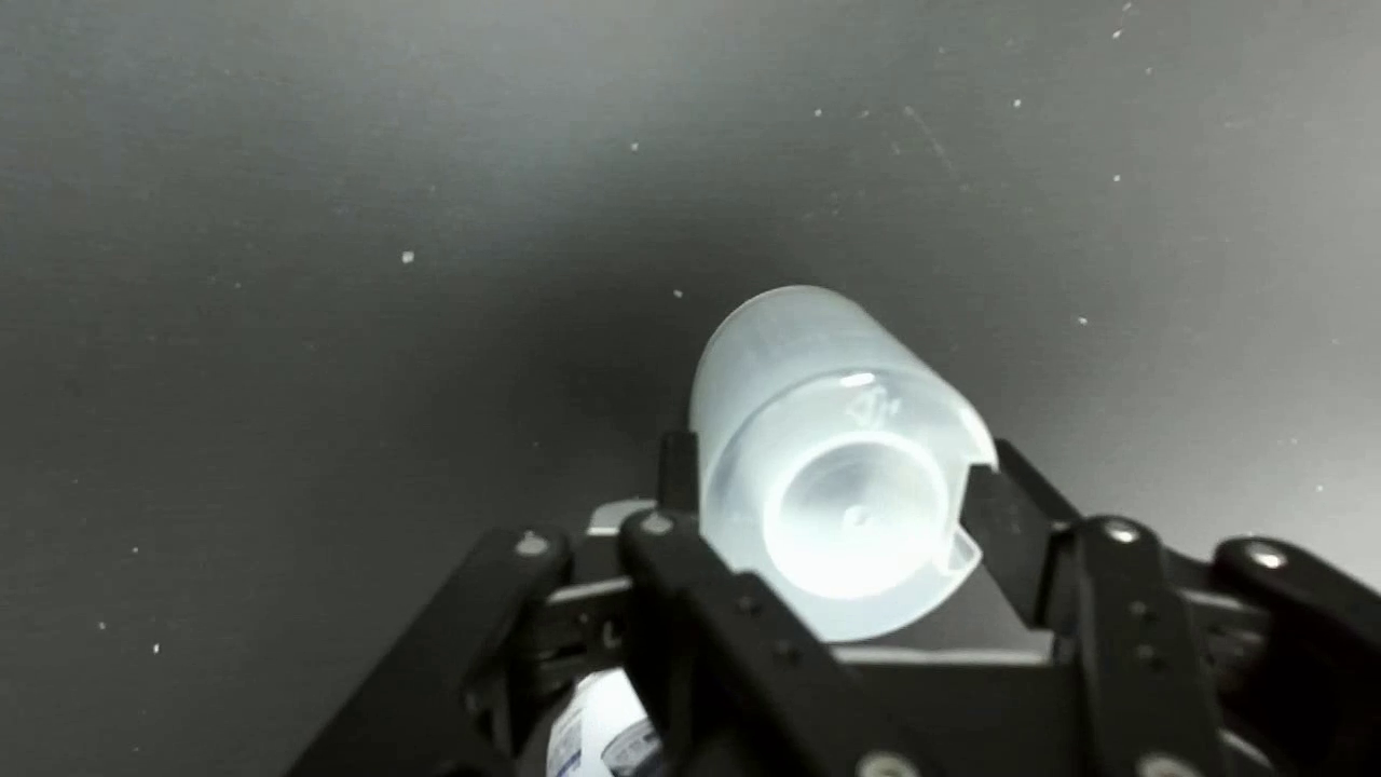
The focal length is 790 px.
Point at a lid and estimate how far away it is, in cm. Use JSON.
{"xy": [831, 465], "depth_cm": 14.9}
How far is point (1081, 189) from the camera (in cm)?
18.6
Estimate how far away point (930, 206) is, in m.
0.183
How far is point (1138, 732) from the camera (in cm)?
7.4
